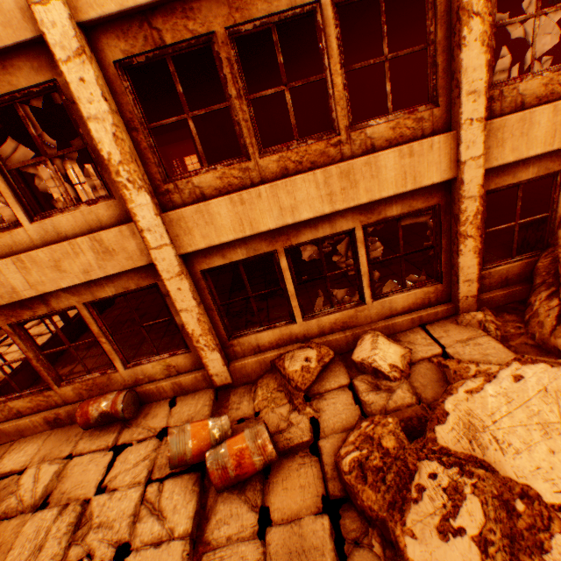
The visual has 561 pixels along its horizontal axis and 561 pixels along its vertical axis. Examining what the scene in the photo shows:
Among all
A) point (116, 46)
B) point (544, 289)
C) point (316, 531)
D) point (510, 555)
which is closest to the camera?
point (510, 555)

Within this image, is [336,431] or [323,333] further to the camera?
[323,333]

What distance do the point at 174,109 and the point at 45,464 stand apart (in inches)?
418

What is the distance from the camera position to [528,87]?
413cm

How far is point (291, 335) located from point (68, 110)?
4915 mm

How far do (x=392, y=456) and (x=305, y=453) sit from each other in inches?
52.9

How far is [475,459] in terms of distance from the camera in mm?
2828

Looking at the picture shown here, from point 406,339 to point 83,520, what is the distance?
576 centimetres

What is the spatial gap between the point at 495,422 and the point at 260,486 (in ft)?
9.79

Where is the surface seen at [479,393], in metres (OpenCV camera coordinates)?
(2.28, 1.29, 3.20)

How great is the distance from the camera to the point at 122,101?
3.77 metres

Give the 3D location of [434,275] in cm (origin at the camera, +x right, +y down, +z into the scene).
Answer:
(295, -9, 538)

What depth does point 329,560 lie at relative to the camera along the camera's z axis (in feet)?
9.64

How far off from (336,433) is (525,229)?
5804 millimetres

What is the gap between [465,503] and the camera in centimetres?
258

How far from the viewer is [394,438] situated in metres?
3.36

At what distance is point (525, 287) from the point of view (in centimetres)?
543

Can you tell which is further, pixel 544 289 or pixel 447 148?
pixel 544 289

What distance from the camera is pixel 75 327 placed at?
8.55 metres

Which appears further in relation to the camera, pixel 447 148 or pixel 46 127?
pixel 46 127

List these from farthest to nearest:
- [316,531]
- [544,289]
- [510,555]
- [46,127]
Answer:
[46,127] > [544,289] > [316,531] > [510,555]

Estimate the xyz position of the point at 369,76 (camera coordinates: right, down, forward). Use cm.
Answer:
(328, -750, 1033)

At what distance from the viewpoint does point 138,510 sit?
3.90 meters
